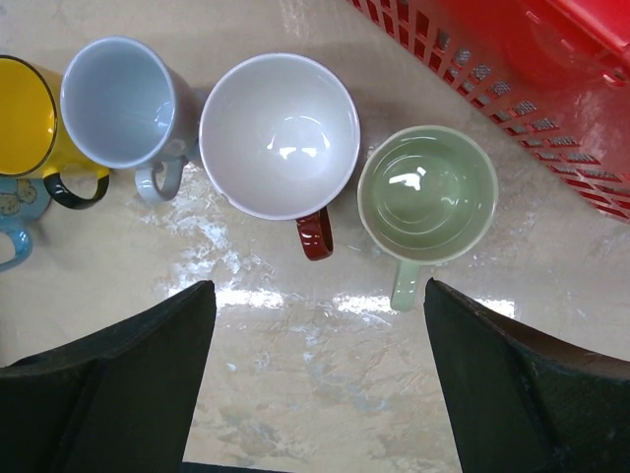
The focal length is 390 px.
Prompt: In a pixel editor, which arrow, right or left, would you hold to drag a marker placed on the blue butterfly mug located at (25, 199) over to the green mug located at (427, 182)?
Response: right

Prompt: To shift a zoomed-in viewing window from the green mug located at (427, 182) over to the white mug located at (130, 110), would the window move right or left?
Response: left

Prompt: If the white mug located at (130, 110) is struck on the side facing toward the blue butterfly mug located at (25, 199), which way does it get knocked from the camera's view, right or left?
Response: right

